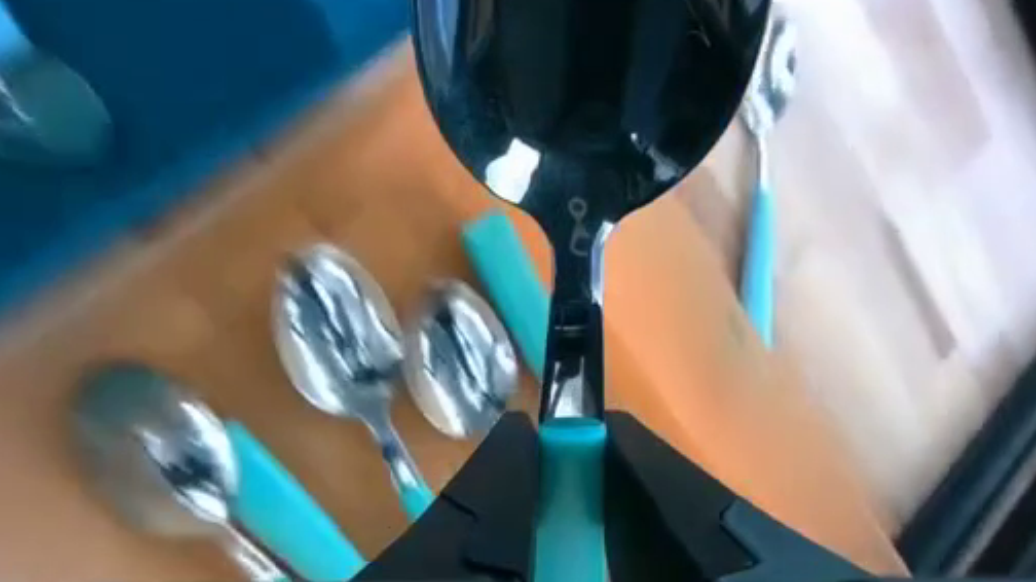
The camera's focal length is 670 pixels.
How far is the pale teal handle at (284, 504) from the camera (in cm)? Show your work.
Real size: about 2.1 cm
Opposite edges: (253, 535), (303, 487)
Size in pixels = sqrt((303 - 253)^2 + (535 - 487)^2) = 69 px
Depth = focal length * real size / size in pixels = 670 * 2.1 / 69 = 20.4 cm
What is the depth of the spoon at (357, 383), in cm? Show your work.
Real size: about 3.1 cm
Opposite edges: (308, 400), (399, 369)
Size in pixels = sqrt((399 - 308)^2 + (400 - 369)^2) = 96 px
Depth = focal length * real size / size in pixels = 670 * 3.1 / 96 = 21.6 cm
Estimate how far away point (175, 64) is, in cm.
20.5
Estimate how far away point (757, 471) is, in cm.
29.6
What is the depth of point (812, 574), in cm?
6.0
